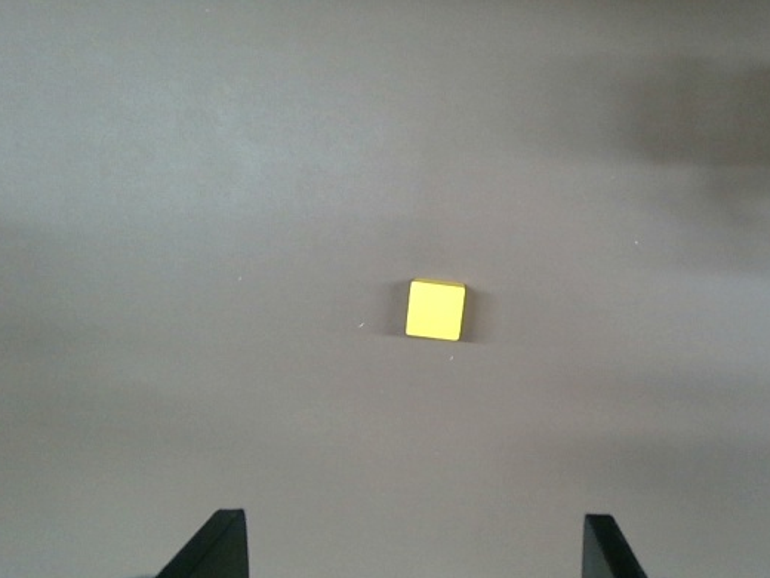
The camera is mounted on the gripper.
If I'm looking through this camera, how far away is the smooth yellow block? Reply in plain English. The smooth yellow block has a depth from the camera of 52.4 cm.
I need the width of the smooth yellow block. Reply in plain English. A gripper closing on the smooth yellow block needs an opening of about 4.9 cm.
